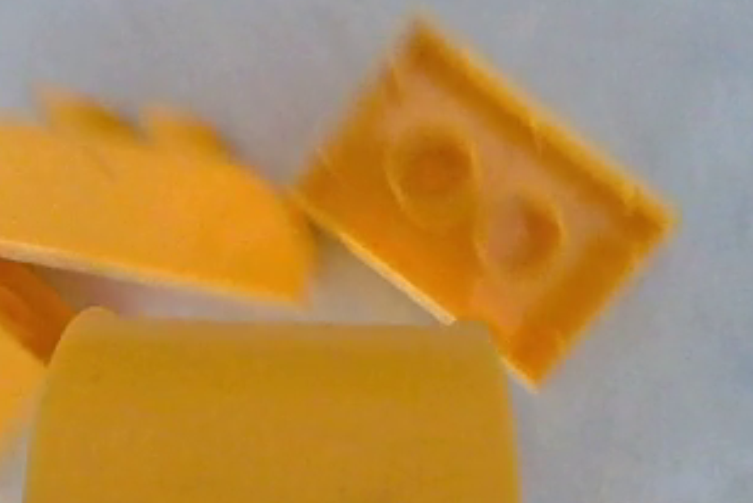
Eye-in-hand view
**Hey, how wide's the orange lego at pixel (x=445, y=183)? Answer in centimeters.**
3.2

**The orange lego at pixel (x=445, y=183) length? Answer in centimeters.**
4.6

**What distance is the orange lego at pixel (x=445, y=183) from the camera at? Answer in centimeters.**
13.8

